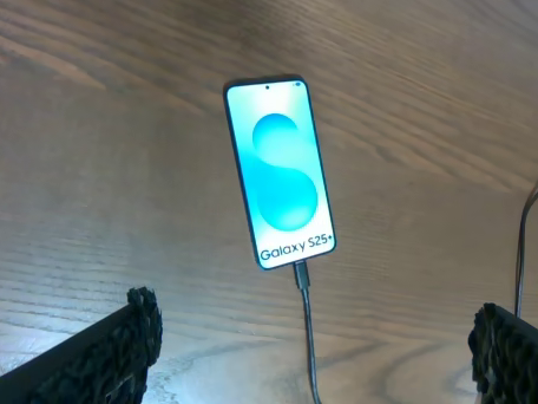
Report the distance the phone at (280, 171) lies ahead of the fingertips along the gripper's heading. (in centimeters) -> 23.2 cm
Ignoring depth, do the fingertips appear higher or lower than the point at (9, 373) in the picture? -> Higher
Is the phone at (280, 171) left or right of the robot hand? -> Left
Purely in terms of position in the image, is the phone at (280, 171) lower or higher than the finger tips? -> Higher
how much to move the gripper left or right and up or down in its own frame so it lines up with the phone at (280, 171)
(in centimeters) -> Left: 3.1 cm / down: 5.7 cm
